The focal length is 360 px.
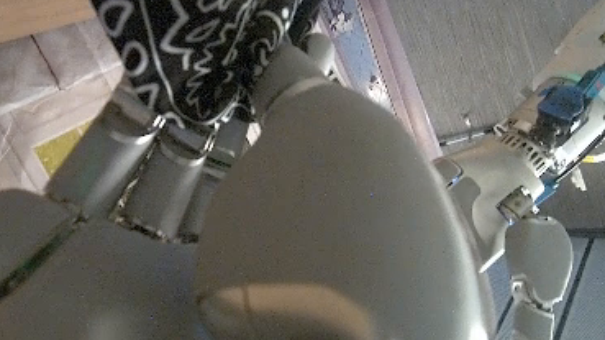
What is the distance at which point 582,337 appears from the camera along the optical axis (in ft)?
5.154

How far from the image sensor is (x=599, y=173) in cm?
179.1

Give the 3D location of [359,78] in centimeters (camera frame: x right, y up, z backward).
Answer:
(15.2, 24.1, -106.9)

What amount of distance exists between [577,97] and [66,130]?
25.22 inches

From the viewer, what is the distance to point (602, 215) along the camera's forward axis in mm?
1863

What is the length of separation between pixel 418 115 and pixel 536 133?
877 mm

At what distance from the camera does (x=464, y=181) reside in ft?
1.078

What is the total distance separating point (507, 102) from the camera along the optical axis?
6.080ft

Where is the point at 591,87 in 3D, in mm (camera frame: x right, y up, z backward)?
(216, 59, -322)

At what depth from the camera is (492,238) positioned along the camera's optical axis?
32.6 centimetres

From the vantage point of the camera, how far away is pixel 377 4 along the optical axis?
3.559ft

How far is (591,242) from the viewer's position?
6.243 feet

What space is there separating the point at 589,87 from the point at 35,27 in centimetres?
67.1

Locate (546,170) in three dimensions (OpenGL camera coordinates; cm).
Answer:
(18.7, 0.1, -32.6)

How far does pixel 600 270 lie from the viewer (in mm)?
1775

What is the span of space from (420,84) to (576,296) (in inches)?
41.11
